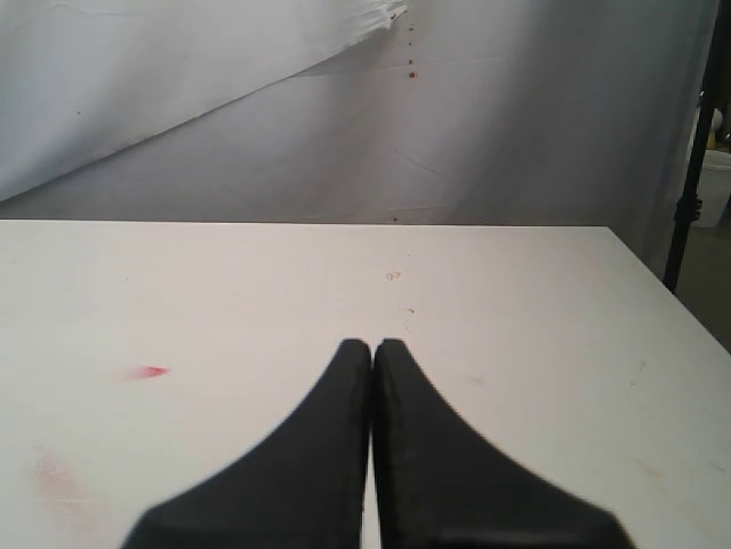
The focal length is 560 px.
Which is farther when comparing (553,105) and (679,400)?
(553,105)

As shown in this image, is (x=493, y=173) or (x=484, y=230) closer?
(x=484, y=230)

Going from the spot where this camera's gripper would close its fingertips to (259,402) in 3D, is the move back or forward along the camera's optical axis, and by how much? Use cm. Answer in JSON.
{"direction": "forward", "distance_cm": 30.7}

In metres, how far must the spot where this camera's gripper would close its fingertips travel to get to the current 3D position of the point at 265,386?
0.340

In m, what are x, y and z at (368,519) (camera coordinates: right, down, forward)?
(0.002, 0.161, 0.342)

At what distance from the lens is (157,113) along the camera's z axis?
3.049 ft

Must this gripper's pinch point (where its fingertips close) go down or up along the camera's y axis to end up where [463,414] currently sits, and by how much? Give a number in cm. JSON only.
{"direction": "down", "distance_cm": 8.8}

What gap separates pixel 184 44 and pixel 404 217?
46.8 cm

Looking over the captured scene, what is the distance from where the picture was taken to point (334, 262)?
0.628 m

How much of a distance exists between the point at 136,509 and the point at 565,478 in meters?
0.271

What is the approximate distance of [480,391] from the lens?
0.444 m

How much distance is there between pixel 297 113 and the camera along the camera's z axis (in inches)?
37.27

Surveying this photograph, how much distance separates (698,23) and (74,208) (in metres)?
1.089

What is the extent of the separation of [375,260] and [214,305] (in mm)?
187

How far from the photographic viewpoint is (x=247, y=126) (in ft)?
3.118

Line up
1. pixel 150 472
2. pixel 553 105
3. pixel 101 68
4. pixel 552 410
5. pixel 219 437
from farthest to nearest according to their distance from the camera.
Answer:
1. pixel 553 105
2. pixel 101 68
3. pixel 552 410
4. pixel 219 437
5. pixel 150 472

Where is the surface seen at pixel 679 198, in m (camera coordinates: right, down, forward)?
(0.569, -0.096, 1.028)

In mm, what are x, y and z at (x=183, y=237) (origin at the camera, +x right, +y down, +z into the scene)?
(-217, -17, 676)

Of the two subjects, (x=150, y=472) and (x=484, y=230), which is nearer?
(x=150, y=472)

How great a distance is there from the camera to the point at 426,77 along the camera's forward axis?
0.934 m

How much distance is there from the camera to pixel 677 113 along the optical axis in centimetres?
97.8

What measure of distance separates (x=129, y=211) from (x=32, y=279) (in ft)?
1.451

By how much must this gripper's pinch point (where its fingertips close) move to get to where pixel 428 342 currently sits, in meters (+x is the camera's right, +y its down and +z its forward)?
(0.056, 0.047, 0.379)

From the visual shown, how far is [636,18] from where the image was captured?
912mm

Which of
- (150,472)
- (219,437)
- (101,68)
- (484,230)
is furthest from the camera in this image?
(101,68)

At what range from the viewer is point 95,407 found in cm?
41.8

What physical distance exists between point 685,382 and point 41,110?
0.958 m
